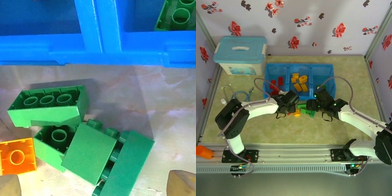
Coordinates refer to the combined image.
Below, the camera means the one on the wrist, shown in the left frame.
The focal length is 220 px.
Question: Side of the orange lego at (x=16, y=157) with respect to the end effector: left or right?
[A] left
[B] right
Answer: A

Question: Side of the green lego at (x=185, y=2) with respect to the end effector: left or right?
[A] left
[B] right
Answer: B

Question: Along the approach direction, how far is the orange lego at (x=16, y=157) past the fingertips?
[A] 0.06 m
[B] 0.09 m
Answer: B

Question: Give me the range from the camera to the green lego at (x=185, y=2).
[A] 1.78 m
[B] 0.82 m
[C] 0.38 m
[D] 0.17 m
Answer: D

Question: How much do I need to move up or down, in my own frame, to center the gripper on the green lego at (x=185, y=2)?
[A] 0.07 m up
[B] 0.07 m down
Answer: A

